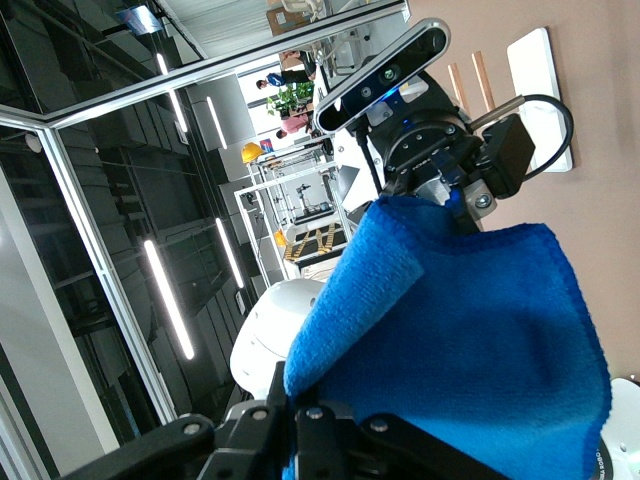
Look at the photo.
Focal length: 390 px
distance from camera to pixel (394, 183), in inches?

Along the camera's viewing axis, pixel (394, 183) is 11.8 inches out.

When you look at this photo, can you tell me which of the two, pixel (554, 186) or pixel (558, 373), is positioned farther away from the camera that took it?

Looking at pixel (554, 186) and pixel (558, 373), the one further back is pixel (554, 186).

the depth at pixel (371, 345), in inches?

Looking through the camera, pixel (371, 345) is about 6.1 inches away.

